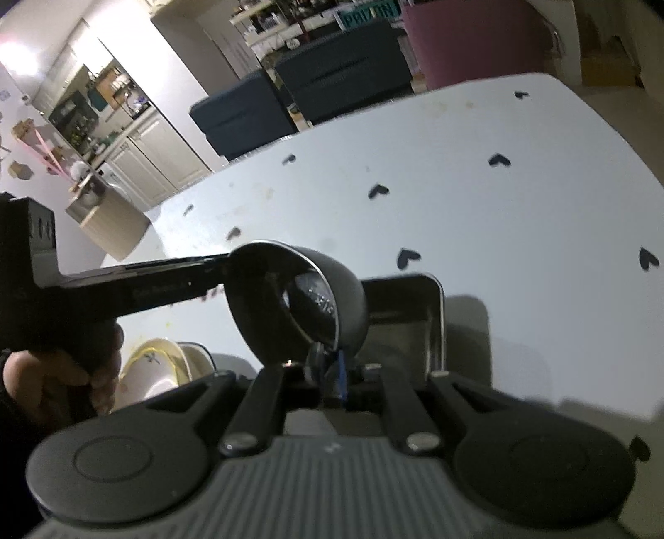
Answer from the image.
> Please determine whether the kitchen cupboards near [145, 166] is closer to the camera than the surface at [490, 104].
No
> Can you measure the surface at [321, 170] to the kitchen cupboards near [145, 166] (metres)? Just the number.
2.532
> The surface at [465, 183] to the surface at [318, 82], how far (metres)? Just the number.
0.664
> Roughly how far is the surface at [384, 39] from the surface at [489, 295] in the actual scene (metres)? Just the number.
0.791
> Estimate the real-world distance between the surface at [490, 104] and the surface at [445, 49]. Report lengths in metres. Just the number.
1.193
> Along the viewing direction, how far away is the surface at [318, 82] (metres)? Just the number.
0.765
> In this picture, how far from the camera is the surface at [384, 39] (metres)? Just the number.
0.647
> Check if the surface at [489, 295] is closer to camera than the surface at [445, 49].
Yes
